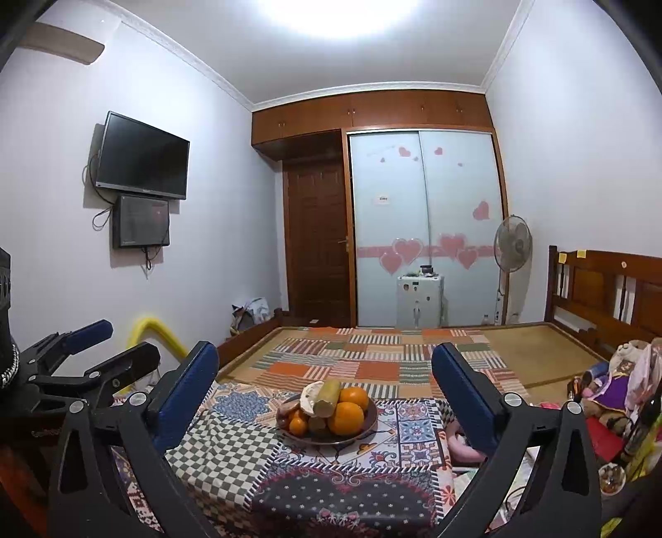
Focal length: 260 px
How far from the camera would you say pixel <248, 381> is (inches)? 37.7
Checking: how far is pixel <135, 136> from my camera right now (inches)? 38.9
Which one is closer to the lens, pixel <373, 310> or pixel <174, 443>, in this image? pixel <174, 443>
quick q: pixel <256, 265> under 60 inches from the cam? nope
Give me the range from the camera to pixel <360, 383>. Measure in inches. 36.4
